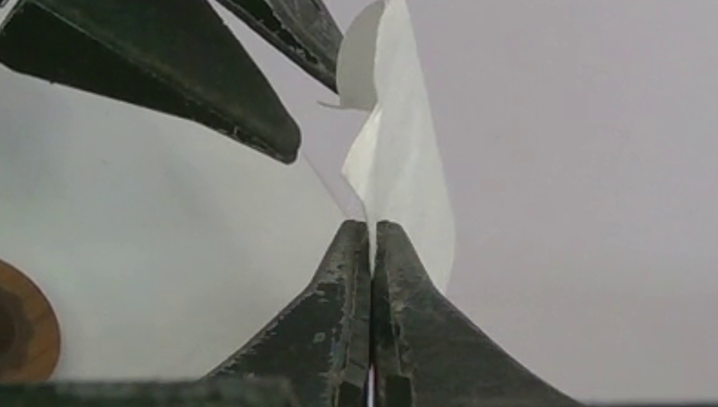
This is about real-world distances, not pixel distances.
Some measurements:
Measured point to point, point (666,0) and point (275,257) are 38.1cm apart.
Measured point to point, point (444,140) and point (353,242) are 60.2cm apart.
Measured point to point, point (208,53) and point (228,146) are 53.1cm apart.
Judging by eye, point (444,140) is 72.2cm from the camera.
From where the picture was taken, point (353,242) is about 12.9cm away.
In this image, the depth of point (208,53) is roughly 20.7cm.
From the lens, point (271,337) is about 9.2cm away.
From where the picture was taken, point (666,0) is about 60.5cm away.
